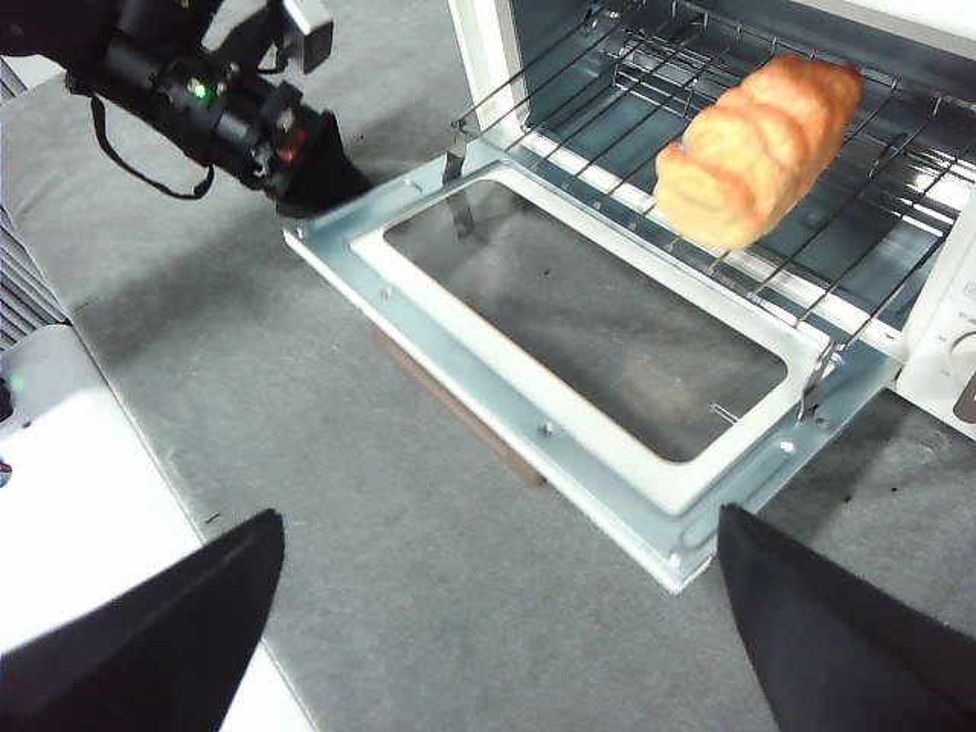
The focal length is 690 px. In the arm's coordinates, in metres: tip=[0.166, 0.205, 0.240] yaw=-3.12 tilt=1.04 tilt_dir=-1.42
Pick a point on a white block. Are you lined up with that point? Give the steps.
White block: at (92, 505)
Spot straight below the gripper: below the picture
Offset right in the picture ≈ -0.287 m
Offset up in the picture ≈ 0.127 m
Picture right, in the arm's axes = (cos(yaw), sin(yaw)) = (cos(-3.12), sin(-3.12)) = (-1.000, -0.022)
Picture up, in the arm's axes = (-sin(yaw), cos(yaw)) = (0.022, -1.000)
Move = offset right × picture right + offset up × picture up = -0.287 × (-1.000, -0.022) + 0.127 × (0.022, -1.000) = (0.290, -0.121) m
New position = tip + move = (0.166, 0.205) + (0.290, -0.121) = (0.456, 0.084) m
Distance to move = √(0.290² + (-0.121)²) = 0.314 m
Lined up (within 0.02 m)? 0.314 ≥ 0.02, so no
